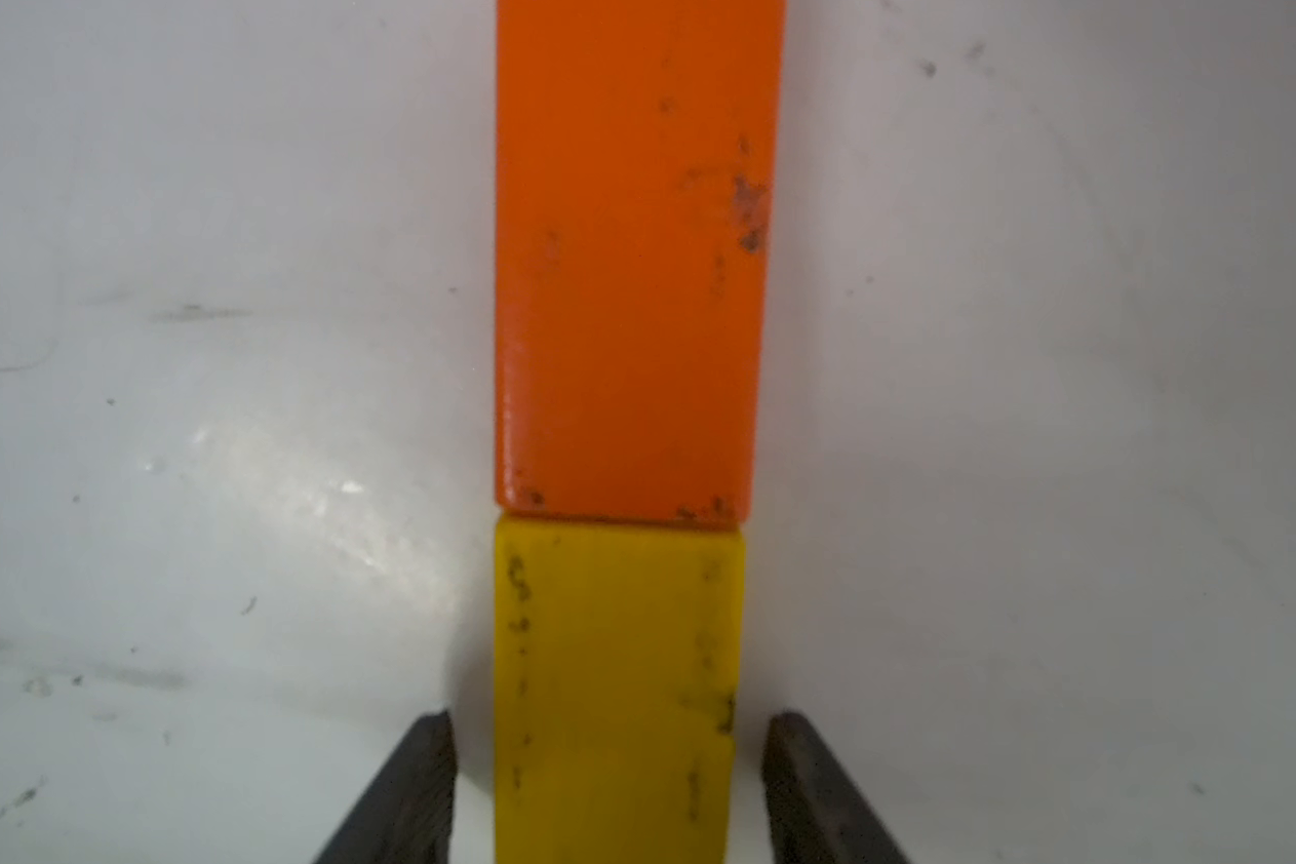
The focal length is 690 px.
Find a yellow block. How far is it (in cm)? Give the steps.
Pixel: (617, 602)
Opposite edges: (496, 746), (732, 760)
Size in the image = sqrt((732 - 496)^2 + (760 - 746)^2) = 236 px
True size ≈ 2.8 cm
Distance from the camera = focal length * true size / size in the image = 690 * 2.8 / 236 = 8.2 cm
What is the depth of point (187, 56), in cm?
8.4
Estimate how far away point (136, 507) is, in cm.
9.6
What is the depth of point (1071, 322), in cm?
8.4
